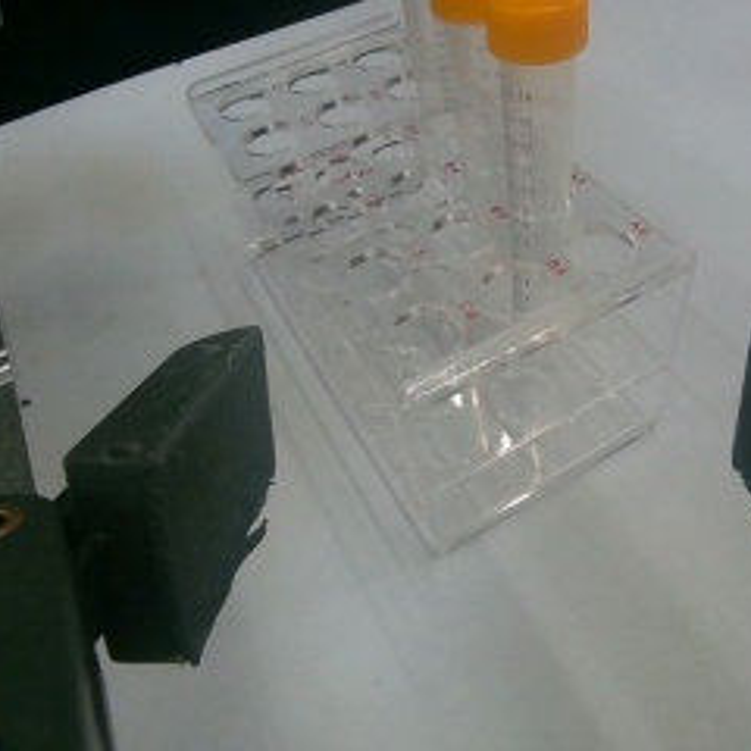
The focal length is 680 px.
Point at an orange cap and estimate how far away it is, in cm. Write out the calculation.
Location: (536, 35)
Edge pixels: (489, 32), (586, 32)
Size in pixels = 586 - 489 = 97 px
Real size: about 2.0 cm
Distance = focal length * real size / size in pixels = 680 * 2.0 / 97 = 14.0 cm
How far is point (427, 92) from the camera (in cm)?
20.5
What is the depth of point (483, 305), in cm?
15.6
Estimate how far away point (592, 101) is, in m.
0.327
